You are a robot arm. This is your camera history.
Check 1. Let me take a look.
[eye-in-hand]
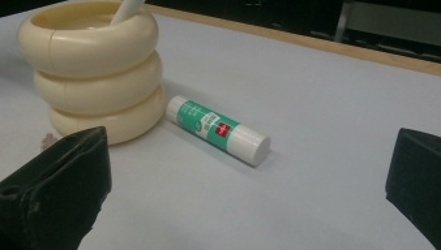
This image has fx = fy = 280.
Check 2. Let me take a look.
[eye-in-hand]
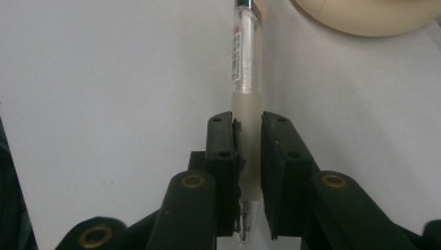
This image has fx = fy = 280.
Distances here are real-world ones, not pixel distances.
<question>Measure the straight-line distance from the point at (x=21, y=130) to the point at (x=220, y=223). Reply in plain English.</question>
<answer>Around 12.8 centimeters.</answer>
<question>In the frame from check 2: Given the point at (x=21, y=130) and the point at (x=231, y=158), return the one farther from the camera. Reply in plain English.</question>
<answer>My answer is the point at (x=21, y=130).</answer>
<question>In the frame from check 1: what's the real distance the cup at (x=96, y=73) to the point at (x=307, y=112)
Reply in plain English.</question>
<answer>~19.6 centimeters</answer>
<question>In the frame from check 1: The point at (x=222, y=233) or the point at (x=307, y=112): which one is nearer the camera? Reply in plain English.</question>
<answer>The point at (x=222, y=233) is nearer the lens.</answer>
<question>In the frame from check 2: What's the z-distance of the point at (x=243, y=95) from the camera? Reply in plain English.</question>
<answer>Close to 9.4 centimeters.</answer>
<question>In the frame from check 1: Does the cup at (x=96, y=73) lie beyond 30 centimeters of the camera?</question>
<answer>Nope</answer>
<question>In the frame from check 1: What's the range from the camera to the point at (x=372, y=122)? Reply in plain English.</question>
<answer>Looks like 27.2 centimeters.</answer>
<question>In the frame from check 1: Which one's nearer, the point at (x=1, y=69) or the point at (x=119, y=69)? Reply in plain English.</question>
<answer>I'd say the point at (x=119, y=69).</answer>
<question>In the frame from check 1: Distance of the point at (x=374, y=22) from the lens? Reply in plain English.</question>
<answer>Approximately 153.3 centimeters.</answer>
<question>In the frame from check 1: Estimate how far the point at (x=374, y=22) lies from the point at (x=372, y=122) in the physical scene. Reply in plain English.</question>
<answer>roughly 154.3 centimeters</answer>
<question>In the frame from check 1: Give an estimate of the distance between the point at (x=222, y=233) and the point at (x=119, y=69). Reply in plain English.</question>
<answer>Roughly 13.3 centimeters.</answer>
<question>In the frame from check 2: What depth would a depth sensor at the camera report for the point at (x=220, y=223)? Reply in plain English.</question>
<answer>About 8.2 centimeters.</answer>
